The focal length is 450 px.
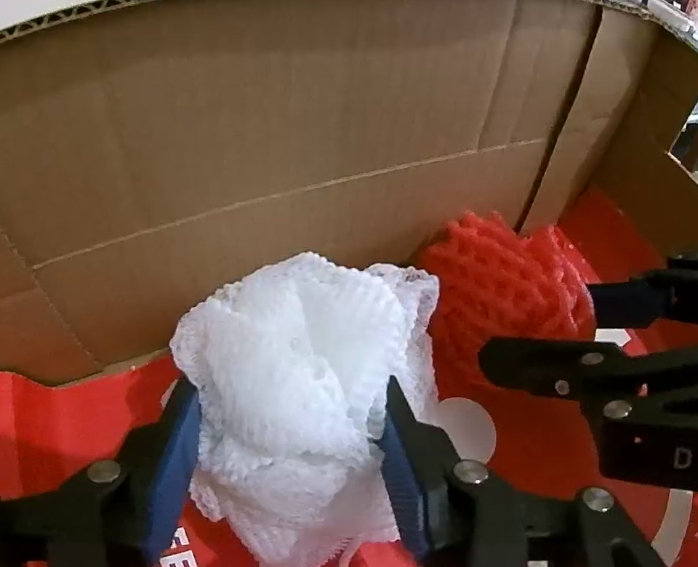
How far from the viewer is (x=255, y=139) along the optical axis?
0.362 ft

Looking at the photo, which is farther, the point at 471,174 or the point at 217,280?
the point at 471,174

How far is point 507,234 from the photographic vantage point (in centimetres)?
17.0

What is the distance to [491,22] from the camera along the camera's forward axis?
113mm

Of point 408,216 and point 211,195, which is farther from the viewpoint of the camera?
point 408,216

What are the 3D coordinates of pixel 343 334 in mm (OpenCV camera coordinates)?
(-1, 13, 113)

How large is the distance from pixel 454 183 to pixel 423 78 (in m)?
0.054

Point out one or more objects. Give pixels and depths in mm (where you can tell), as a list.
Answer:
- white mesh bath puff (302, 396)
- red net (498, 287)
- open cardboard box (214, 149): 106 mm

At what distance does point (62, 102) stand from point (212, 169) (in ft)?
0.145

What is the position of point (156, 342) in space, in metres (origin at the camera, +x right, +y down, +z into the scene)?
(-0.073, 0.023, 0.159)

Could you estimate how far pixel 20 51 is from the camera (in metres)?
0.062

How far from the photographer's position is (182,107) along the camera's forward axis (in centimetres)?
9.3

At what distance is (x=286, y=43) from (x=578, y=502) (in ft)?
0.379

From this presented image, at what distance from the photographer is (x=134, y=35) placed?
7.4 centimetres

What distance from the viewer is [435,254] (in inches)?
7.16

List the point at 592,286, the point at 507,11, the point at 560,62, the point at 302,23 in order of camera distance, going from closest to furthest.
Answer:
the point at 302,23 < the point at 507,11 < the point at 560,62 < the point at 592,286

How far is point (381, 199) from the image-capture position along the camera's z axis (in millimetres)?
154

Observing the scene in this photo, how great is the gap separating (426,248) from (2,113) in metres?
0.162
